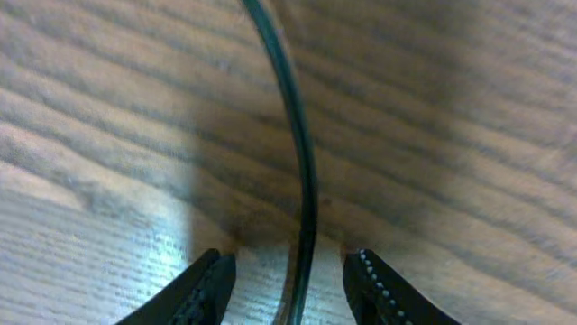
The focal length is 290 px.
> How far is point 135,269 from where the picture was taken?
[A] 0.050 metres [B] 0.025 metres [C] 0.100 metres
[C] 0.100 metres
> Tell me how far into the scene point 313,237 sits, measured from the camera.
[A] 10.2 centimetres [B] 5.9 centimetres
[A] 10.2 centimetres
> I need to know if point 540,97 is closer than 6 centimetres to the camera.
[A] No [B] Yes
[A] No
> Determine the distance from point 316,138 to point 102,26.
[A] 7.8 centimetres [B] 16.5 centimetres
[A] 7.8 centimetres
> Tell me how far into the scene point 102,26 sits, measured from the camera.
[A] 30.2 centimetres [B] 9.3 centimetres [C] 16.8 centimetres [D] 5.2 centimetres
[B] 9.3 centimetres
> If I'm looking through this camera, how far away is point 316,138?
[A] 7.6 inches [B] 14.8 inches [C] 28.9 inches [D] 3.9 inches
[D] 3.9 inches
